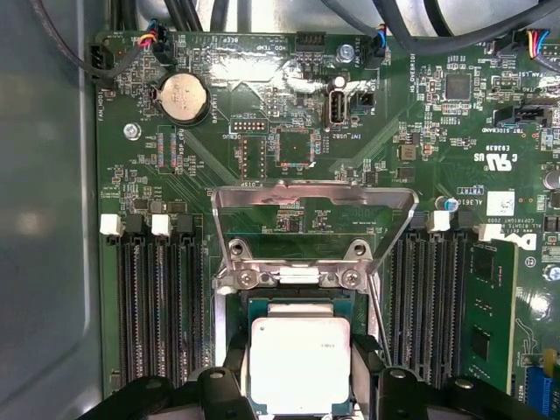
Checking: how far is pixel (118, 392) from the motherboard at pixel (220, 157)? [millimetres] Around 99 millimetres, point to point.
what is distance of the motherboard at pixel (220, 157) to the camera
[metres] About 0.158 metres.
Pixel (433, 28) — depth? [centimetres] Close to 16.4 centimetres.
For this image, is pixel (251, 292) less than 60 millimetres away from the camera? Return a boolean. False
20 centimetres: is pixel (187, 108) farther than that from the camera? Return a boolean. False
